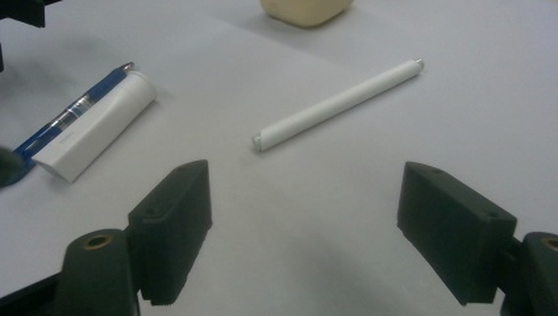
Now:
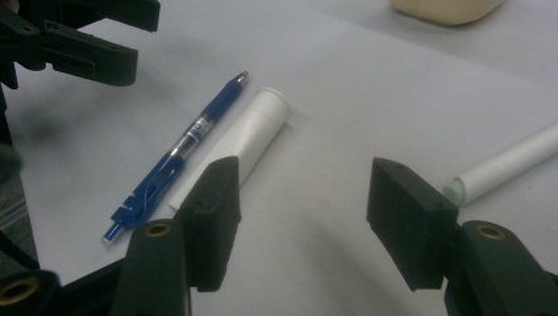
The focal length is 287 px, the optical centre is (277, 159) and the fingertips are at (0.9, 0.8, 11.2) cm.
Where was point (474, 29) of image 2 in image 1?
[321, 30]
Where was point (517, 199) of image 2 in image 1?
[302, 146]
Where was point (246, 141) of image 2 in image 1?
[108, 111]
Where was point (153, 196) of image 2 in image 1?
[28, 159]
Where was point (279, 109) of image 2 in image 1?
[143, 88]
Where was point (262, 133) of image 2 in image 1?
[125, 107]
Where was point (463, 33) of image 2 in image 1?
[313, 33]
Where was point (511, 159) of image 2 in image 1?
[299, 119]
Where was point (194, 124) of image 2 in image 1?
[75, 103]
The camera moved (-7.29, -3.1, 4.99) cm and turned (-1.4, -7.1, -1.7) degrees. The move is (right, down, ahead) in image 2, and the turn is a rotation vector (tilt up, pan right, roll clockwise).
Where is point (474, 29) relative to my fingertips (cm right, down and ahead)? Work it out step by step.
Same point in image 1: (321, 30)
Lens distortion: small
Without the rotation = (321, 30) rotated by (1.4, 7.1, 1.7) degrees = (363, 20)
Parallax in x = 363 - 474 = -111 px
Pixels from centre = 363 - 277 = 86 px
Depth = (focal length × move right - pixels from centre × move ahead) / parallax = (287 × (-7.29) - 86 × 4.99) / (-111) = (-2092.23 - 429.14) / (-111) = -2521.37 / (-111) = 22.7 cm
Right of the camera ≈ 15.8 cm
Down from the camera ≈ -10.4 cm
Offset = (right, down, depth) - fingertips = (15.8, -10.4, 22.7) - (0.9, 0.8, 11.2) = (14.9, -11.2, 11.5) cm
Between the fingers? no
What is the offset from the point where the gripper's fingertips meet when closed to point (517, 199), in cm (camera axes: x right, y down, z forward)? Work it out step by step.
Same point in image 1: (302, 146)
Lens distortion: small
Without the rotation = (302, 146) rotated by (1.4, 7.1, 1.7) degrees = (339, 140)
Parallax in x = 339 - 517 = -178 px
Pixels from centre = 339 - 277 = 62 px
Depth = (focal length × move right - pixels from centre × move ahead) / parallax = (287 × (-7.29) - 62 × 4.99) / (-178) = (-2092.23 - 309.38) / (-178) = -2401.61 / (-178) = 13.5 cm
Right of the camera = (x - centre x) × depth / focal length = (517 - 277) × 13.5 / 287 = 11.3 cm
Down from the camera = (y - centre y) × depth / focal length = (199 - 159) × 13.5 / 287 = 1.9 cm
Offset = (right, down, depth) - fingertips = (11.3, 1.9, 13.5) - (0.9, 0.8, 11.2) = (10.4, 1.1, 2.3) cm
Between the fingers? no
